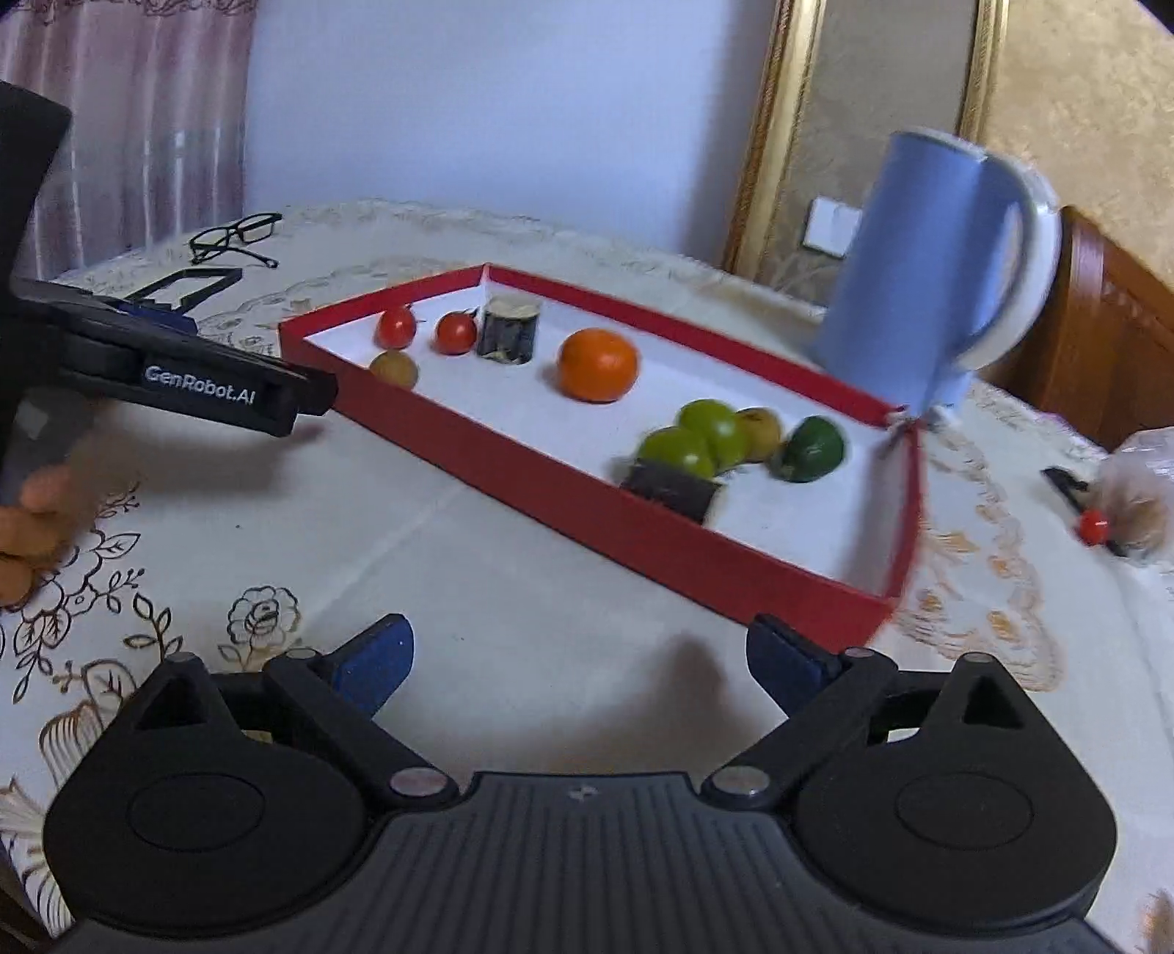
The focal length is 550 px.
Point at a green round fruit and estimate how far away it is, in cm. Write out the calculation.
Pixel: (711, 419)
Endpoints: (692, 401), (742, 461)
Size in the image = sqrt((742 - 692)**2 + (461 - 401)**2) = 78 px
Actual size ~ 3.6 cm
Distance = focal length * actual size / size in the image = 550 * 3.6 / 78 = 25.4 cm
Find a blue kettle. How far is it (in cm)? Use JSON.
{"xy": [919, 312], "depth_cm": 34.5}
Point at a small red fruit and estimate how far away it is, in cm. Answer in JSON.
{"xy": [397, 323], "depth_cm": 30.9}
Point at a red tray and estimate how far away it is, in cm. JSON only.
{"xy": [711, 568], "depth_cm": 17.5}
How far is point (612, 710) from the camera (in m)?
0.150
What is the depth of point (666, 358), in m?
0.349
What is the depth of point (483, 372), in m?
0.308
